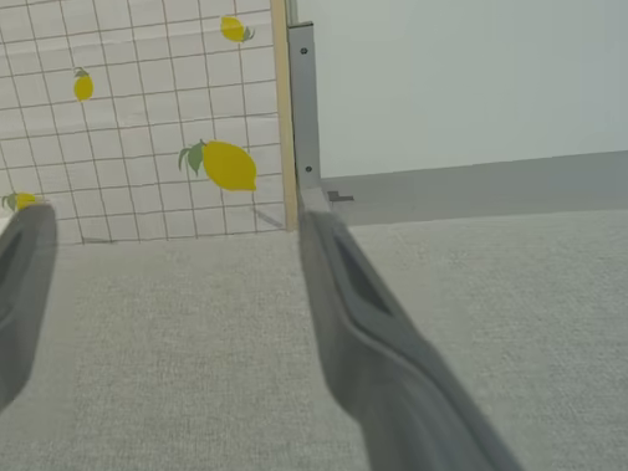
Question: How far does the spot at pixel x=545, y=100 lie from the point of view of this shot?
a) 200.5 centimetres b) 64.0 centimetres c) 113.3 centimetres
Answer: c

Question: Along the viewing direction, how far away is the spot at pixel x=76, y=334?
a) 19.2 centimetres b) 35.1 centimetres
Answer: b

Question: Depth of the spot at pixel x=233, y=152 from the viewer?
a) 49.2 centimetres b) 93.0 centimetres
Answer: b

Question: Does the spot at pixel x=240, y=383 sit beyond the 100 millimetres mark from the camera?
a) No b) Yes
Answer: b

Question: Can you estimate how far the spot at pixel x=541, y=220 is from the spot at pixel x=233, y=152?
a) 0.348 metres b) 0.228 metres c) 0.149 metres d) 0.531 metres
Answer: d

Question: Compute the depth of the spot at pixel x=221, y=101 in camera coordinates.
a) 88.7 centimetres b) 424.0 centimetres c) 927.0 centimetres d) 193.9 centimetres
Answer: a

